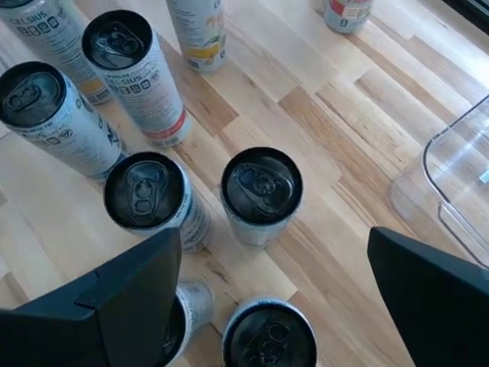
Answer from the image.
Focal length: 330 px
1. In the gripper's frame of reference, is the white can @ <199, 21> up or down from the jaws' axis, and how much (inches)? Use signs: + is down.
-3.6
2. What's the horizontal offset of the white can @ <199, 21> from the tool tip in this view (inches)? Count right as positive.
-2.4
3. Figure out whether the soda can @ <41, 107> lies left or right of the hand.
left
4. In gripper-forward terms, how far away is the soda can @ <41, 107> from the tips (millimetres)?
146
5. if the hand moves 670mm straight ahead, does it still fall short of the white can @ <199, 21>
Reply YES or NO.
NO
